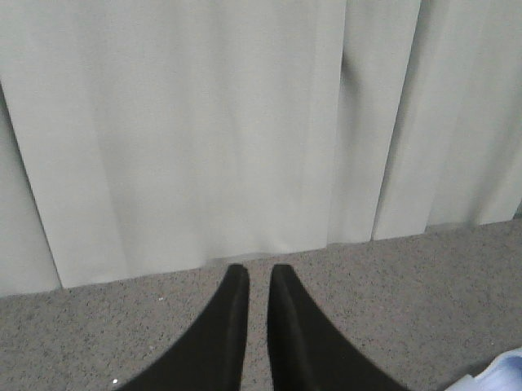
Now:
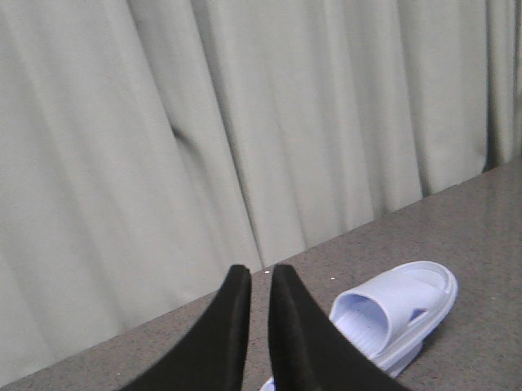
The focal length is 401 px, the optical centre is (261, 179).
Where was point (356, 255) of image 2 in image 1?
[491, 264]
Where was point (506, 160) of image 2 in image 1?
out of view
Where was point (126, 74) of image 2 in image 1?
out of view
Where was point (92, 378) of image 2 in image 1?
[171, 316]
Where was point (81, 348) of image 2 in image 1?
[160, 270]
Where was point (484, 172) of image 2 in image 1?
out of view
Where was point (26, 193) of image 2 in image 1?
[146, 90]
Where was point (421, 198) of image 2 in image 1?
out of view
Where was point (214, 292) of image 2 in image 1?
[311, 252]
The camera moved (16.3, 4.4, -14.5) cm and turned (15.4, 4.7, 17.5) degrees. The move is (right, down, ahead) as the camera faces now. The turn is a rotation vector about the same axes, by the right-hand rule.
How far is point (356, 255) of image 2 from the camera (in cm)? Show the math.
Match in image 1: (491, 264)
Lens distortion: small
Corrected for the turn = (491, 264) rotated by (-15.4, -4.7, -17.5) degrees = (495, 304)
Disparity in x = 495 - 356 = 139 px
Pixels from centre = 495 - 261 = 234 px
Depth = (focal length * move right - pixels from centre * move ahead) / disparity = (401 * 16.3 - 234 * (-14.5)) / 139 = (6536.3 - (-3393)) / 139 = 9929.3 / 139 = 71.4 cm
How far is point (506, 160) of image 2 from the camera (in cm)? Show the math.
Match in image 1: out of view, so can't triangulate
Depth ~ 96.9 cm
